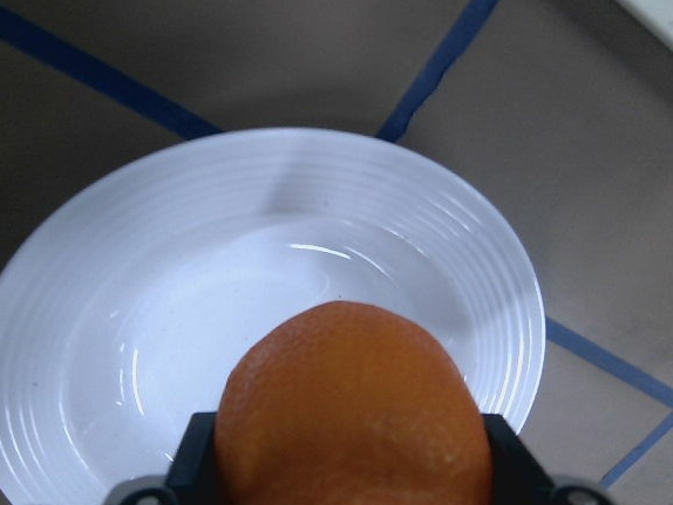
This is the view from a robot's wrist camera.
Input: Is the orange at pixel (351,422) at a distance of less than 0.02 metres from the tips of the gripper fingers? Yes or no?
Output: no
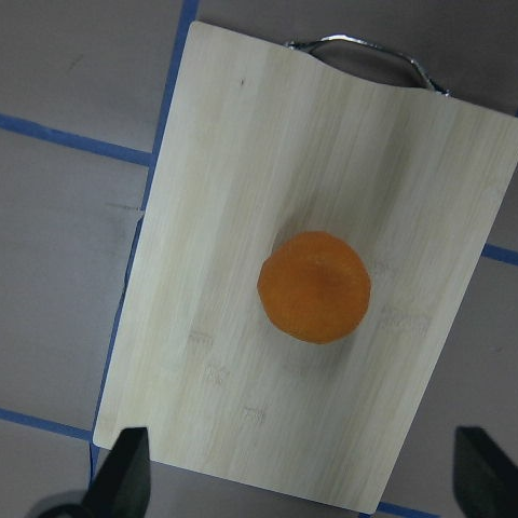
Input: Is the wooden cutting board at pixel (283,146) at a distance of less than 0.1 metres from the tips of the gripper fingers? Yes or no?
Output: no
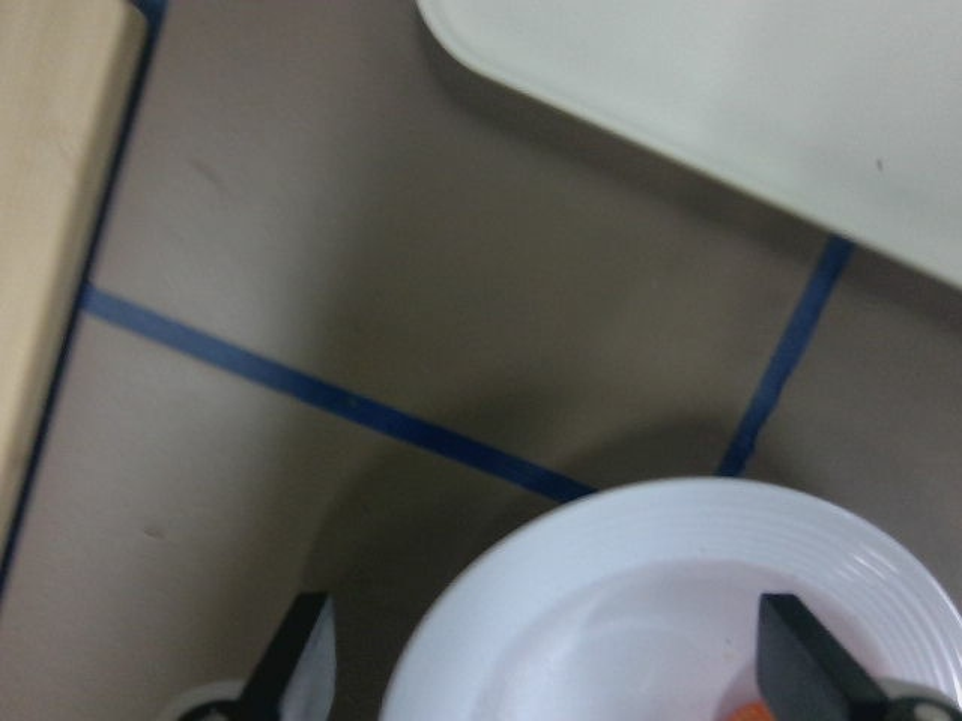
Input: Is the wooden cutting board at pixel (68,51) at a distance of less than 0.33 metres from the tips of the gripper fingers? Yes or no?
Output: yes
